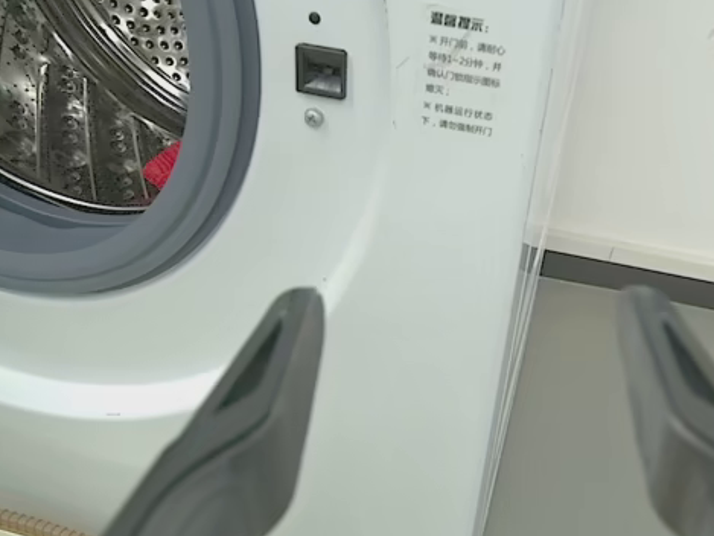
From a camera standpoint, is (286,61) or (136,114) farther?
(136,114)

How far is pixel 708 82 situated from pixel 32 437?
76.8 centimetres

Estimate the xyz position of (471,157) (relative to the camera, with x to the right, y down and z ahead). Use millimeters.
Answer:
(47, -47, 309)

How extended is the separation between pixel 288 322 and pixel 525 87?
213 millimetres

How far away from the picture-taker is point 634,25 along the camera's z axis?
0.826 metres

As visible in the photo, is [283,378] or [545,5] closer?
[283,378]

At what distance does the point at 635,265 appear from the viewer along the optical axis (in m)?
0.972

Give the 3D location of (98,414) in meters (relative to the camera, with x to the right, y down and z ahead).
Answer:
(-0.162, 0.092, 0.494)

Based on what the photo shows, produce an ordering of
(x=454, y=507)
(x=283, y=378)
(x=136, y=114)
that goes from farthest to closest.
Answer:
(x=136, y=114)
(x=454, y=507)
(x=283, y=378)

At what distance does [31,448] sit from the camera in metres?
0.540

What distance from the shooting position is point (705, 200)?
2.961 ft

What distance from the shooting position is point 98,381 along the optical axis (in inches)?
19.83

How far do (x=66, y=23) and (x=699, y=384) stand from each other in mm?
860

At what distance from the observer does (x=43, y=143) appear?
684mm

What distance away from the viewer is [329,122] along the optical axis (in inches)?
13.56

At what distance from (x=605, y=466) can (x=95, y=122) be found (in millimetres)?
623

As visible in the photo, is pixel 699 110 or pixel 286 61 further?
pixel 699 110

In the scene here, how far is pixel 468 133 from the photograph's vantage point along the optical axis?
304mm

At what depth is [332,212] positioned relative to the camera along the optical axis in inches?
14.61

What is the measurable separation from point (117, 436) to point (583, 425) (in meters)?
0.515

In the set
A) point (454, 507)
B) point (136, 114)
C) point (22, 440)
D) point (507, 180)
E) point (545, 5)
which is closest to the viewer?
point (545, 5)

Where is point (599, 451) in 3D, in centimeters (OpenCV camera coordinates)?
(26.0, 19.7, 77.9)

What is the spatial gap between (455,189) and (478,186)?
1.0cm
